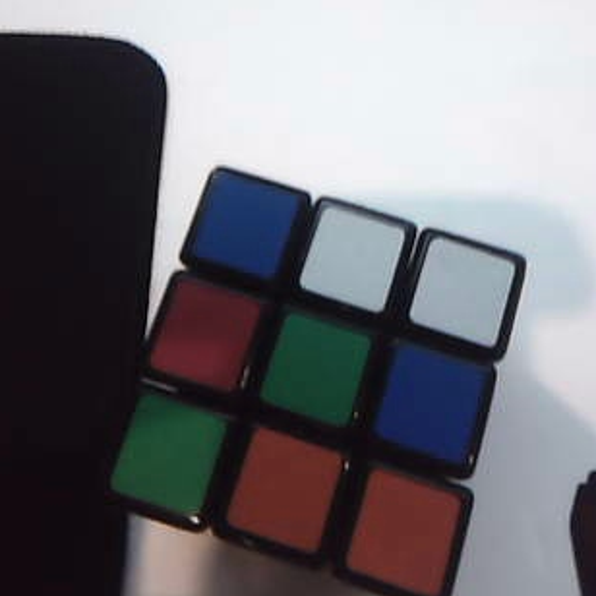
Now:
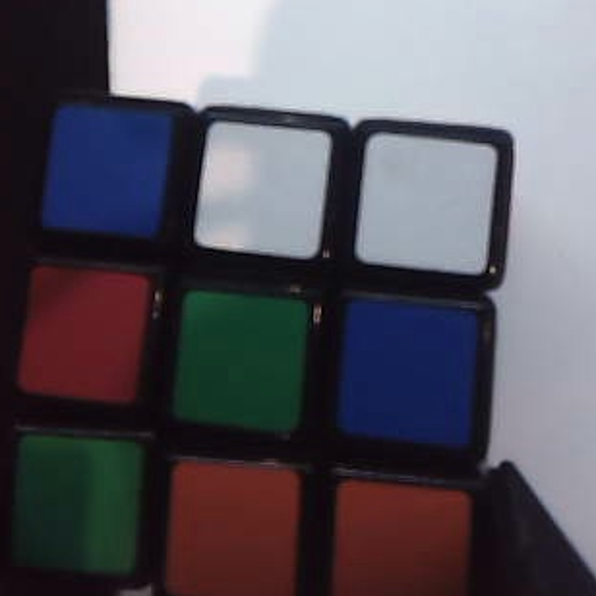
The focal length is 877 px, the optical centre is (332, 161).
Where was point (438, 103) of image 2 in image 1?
hidden
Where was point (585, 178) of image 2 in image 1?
[523, 319]
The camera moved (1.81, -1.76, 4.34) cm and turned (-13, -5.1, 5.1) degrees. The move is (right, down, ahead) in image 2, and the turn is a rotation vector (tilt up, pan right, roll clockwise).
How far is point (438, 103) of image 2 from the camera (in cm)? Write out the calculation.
Same point in image 1: hidden, so can't triangulate
Depth by eye ≈ 16.0 cm
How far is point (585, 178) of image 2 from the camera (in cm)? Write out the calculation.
Same point in image 1: (523, 319)
Lens distortion: small
With the camera's turn undone = (523, 319) rotated by (13, 5.1, -5.1) degrees = (608, 99)
Shift in y = 99 − 178 = -79 px
Pixels from centre = 99 − 161 = -62 px
Depth = (focal length × move down − pixels from centre × move ahead) ÷ shift = (877 × (-1.76) − (-62) × 4.34) ÷ (-79) = (-1543.52 − (-269.08)) ÷ (-79) = -1274.44 ÷ (-79) = 16.1 cm
